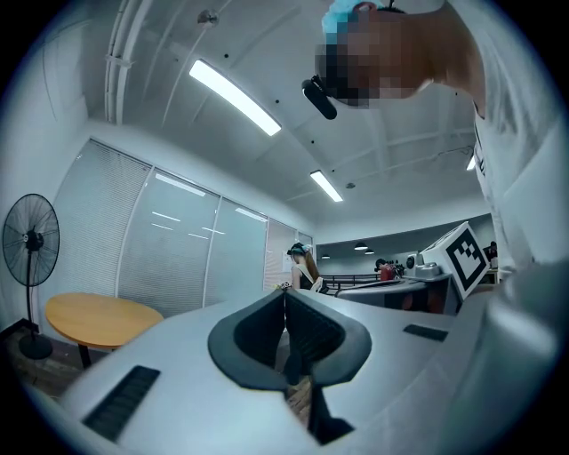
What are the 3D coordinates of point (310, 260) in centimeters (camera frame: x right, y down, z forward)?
(31.3, 41.1, 155.4)

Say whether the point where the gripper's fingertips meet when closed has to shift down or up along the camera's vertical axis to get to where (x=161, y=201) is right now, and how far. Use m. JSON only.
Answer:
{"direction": "up", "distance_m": 0.374}

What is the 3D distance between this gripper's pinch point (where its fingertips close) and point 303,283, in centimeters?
135.7

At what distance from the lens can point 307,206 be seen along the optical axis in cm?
434.5

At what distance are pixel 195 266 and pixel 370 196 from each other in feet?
14.934

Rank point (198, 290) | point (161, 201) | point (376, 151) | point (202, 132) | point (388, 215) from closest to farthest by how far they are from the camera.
1. point (161, 201)
2. point (198, 290)
3. point (202, 132)
4. point (376, 151)
5. point (388, 215)

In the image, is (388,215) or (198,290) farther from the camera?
(388,215)

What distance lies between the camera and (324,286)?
1.294 m

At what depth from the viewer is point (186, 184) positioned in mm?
1628

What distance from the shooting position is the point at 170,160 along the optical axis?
144.7 centimetres

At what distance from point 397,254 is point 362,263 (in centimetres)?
170.4

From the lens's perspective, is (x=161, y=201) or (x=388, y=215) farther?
(x=388, y=215)

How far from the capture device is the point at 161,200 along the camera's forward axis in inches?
53.04

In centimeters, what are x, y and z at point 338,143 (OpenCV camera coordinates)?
(114.3, -176.4, 247.9)

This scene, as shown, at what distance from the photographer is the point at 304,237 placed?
395.1 centimetres

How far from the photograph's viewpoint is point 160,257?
126.0 cm

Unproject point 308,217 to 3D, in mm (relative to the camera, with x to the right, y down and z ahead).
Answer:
(761, -295, 4276)

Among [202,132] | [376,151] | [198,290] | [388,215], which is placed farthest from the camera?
[388,215]

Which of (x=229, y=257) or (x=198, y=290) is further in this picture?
(x=229, y=257)

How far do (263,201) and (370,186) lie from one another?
10.468 feet

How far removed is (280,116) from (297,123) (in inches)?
13.88

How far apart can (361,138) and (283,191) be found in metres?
2.205

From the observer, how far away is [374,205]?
11.494 feet

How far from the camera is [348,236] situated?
3775 mm

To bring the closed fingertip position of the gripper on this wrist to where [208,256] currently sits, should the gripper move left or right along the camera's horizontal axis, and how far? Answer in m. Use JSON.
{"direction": "left", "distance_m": 1.093}

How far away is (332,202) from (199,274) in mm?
4102

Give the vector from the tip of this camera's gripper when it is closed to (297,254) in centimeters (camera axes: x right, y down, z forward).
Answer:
(15.1, 29.5, 151.5)
